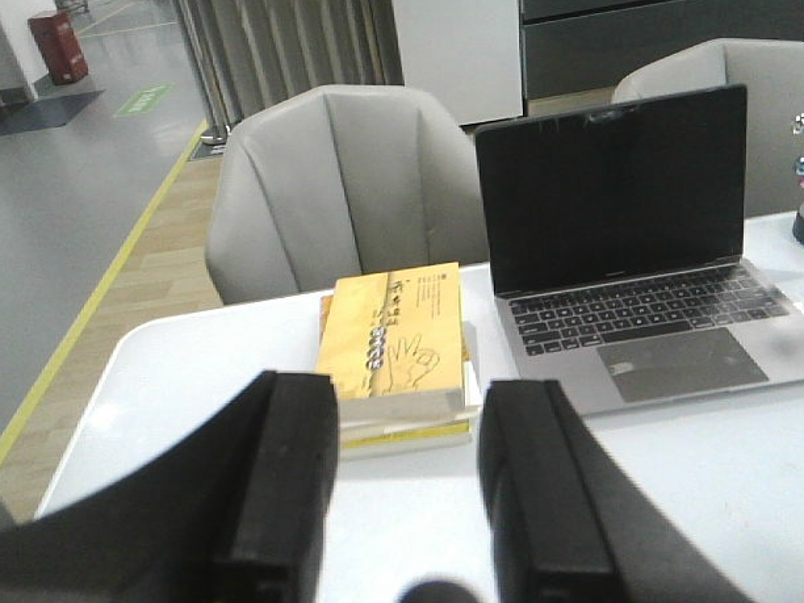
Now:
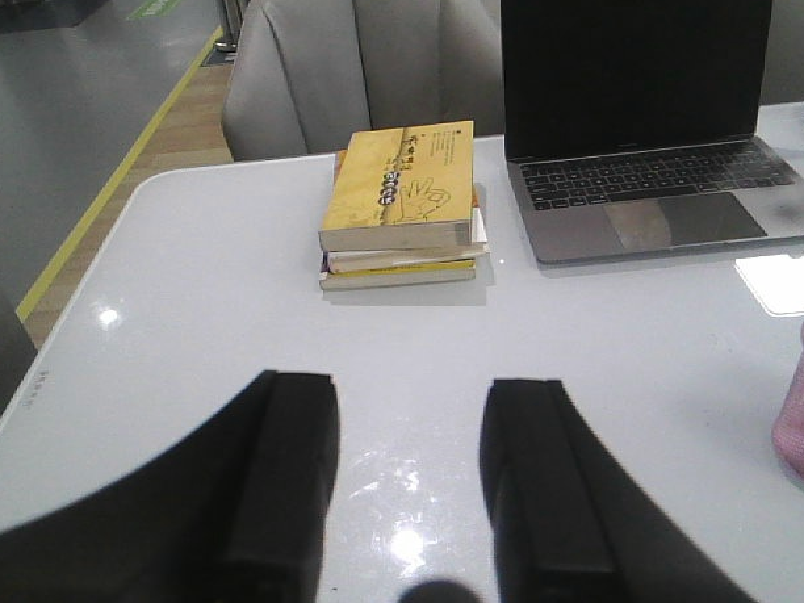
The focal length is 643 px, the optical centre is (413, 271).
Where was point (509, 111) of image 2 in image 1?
[492, 245]
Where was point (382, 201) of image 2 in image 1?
[370, 365]
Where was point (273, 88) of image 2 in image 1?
[257, 219]
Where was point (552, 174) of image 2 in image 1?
[542, 310]
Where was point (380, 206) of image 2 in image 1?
[368, 372]
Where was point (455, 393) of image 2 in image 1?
hidden
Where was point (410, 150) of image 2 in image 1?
[396, 299]
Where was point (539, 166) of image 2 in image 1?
[528, 301]
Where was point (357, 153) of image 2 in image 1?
[342, 303]
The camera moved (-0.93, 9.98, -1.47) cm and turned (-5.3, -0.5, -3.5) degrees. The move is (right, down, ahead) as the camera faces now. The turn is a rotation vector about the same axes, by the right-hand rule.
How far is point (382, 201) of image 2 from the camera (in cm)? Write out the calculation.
Same point in image 1: (370, 365)
Lens distortion: small
With the camera's turn undone = (370, 365) rotated by (5.3, 0.5, 3.5) degrees = (372, 302)
Parallax in y = 302 - 201 = 101 px
Pixels from centre = 302 - 271 = 31 px
Depth = (focal length × move down - pixels from centre × move ahead) / parallax = (643 × 9.98 - 31 × (-1.47)) / 101 = (6417.14 - (-45.57)) / 101 = 6462.71 / 101 = 64.0 cm
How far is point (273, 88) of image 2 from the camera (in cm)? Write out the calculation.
Same point in image 1: (257, 219)
Lens distortion: small
With the camera's turn undone = (257, 219) rotated by (5.3, 0.5, 3.5) degrees = (266, 149)
Parallax in y = 149 - 88 = 61 px
Pixels from centre = 149 - 271 = -122 px
Depth = (focal length × move down - pixels from centre × move ahead) / parallax = (643 × 9.98 - (-122) × (-1.47)) / 61 = (6417.14 - 179.34) / 61 = 6237.8 / 61 = 102.3 cm
